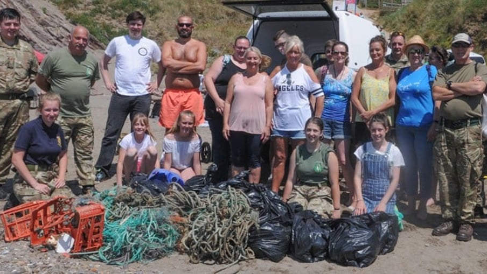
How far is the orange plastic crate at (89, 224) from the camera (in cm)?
436.3
